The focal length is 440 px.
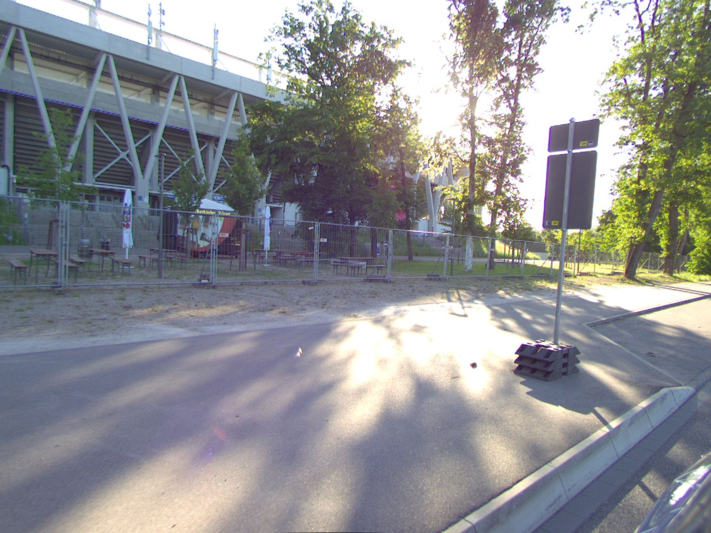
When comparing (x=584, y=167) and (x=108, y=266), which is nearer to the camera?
(x=584, y=167)

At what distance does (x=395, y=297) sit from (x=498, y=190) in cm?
1776

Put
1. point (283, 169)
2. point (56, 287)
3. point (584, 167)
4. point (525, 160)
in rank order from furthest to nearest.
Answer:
point (525, 160) > point (283, 169) > point (56, 287) > point (584, 167)

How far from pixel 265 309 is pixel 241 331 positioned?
2.14 meters

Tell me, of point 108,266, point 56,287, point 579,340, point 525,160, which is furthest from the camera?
point 525,160

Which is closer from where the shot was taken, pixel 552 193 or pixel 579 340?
pixel 552 193

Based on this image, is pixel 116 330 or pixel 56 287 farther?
pixel 56 287

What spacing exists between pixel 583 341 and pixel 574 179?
340 centimetres

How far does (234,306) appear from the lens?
9053mm

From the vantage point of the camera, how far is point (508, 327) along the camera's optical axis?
8442 millimetres

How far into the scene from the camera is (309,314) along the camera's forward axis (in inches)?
339

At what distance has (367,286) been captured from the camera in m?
14.0

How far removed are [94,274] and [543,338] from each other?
41.7 ft

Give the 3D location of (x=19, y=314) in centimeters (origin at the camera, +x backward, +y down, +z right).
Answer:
(-687, 74, -542)

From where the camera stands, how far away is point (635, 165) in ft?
94.1

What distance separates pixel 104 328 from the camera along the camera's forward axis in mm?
6286

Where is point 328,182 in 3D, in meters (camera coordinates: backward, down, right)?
(-31.00, -5.70, -1.95)

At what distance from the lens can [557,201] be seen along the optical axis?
5629 millimetres

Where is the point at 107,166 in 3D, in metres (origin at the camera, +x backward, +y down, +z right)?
(-62.56, -14.01, -36.19)

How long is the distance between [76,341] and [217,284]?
24.3 feet

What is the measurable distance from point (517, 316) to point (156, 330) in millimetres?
7505

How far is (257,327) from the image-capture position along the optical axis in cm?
718

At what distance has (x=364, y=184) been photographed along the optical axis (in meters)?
34.6
